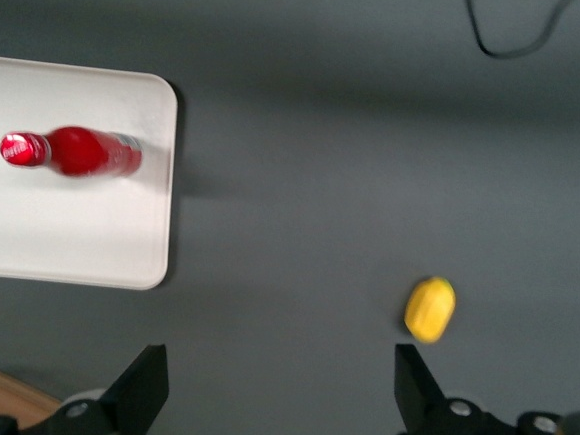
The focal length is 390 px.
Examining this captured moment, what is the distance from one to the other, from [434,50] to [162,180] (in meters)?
0.38

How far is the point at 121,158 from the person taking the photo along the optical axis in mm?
428

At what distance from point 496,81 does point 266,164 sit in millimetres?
310

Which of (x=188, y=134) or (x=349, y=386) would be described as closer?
(x=188, y=134)

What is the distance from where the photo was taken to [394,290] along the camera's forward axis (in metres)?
0.51

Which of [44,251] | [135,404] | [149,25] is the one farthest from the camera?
[44,251]

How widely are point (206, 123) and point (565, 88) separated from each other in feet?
1.51

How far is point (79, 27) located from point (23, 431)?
0.49 m

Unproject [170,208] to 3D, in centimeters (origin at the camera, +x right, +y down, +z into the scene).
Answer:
(-15.1, -1.1, 49.1)

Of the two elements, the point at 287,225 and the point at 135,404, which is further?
the point at 287,225

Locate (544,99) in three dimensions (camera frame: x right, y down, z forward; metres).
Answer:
(0.327, -0.152, 0.483)

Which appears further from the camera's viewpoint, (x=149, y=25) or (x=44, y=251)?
(x=44, y=251)

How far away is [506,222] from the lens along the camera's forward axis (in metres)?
0.50

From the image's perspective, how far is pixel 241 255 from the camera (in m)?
0.50

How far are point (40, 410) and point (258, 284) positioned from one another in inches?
12.53

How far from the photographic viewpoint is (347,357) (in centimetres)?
52.0

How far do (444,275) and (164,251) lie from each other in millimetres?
369

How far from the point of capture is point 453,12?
18.44 inches

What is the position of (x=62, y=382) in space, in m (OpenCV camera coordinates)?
(-0.304, 0.221, 0.517)

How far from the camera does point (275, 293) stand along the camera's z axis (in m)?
0.51

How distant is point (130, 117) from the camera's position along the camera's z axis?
0.48 meters

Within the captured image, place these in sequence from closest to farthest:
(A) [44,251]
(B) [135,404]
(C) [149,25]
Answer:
(B) [135,404] < (C) [149,25] < (A) [44,251]

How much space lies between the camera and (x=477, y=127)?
486 millimetres
